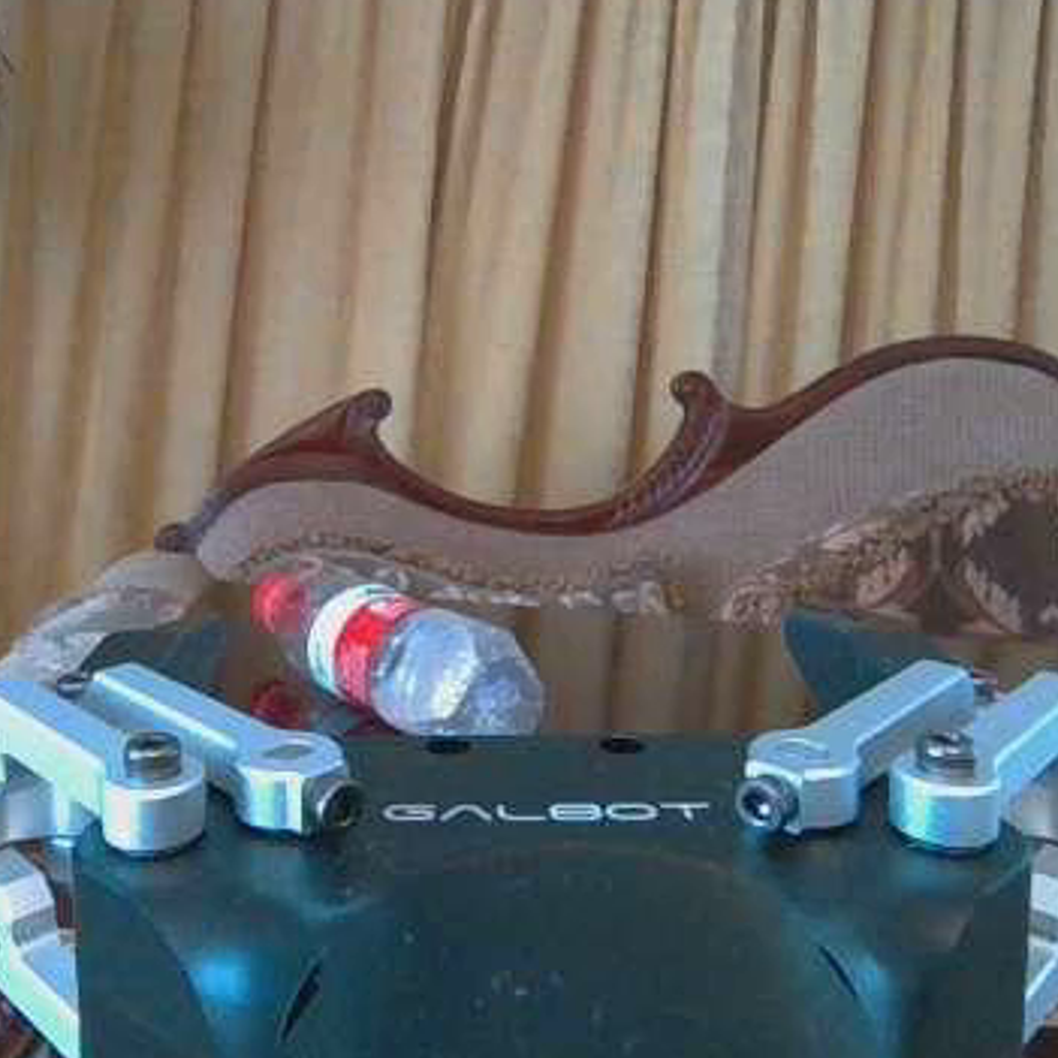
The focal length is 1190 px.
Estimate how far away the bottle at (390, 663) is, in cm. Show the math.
True size ≈ 5.7 cm
Edges: (366, 706), (425, 604)
Apparent size = √((425 − 366)² + (706 − 604)²) = 118 px
Depth = focal length × true size ÷ apparent size = 1190 × 5.7 ÷ 118 = 57.5 cm
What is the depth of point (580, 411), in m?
2.59
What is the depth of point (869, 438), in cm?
204.5
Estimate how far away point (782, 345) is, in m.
2.64
